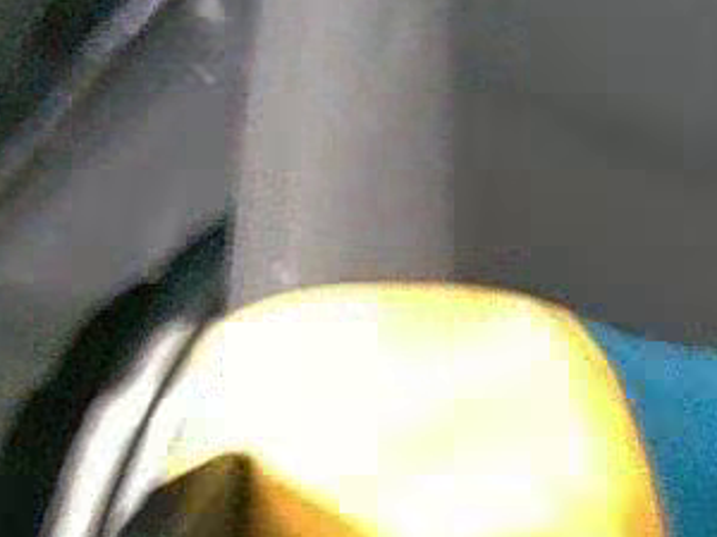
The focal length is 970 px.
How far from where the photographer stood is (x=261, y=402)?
0.107 meters

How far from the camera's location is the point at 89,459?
49.4cm

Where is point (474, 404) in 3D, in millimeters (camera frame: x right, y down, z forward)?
(12, 14, 99)

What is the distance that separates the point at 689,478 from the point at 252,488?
46 millimetres

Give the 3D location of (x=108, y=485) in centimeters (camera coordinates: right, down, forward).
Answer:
(-12.5, 10.9, 48.1)

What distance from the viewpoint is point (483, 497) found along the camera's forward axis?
95 mm

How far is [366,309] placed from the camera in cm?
11.1

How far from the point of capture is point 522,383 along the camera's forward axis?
99 mm

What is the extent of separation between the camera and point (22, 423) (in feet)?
1.655

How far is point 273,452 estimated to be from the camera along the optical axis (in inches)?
4.04

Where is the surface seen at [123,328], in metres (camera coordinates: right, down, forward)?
(-0.111, 0.028, 0.458)

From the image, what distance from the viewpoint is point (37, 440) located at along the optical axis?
51.3cm

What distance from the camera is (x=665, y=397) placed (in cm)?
10.3
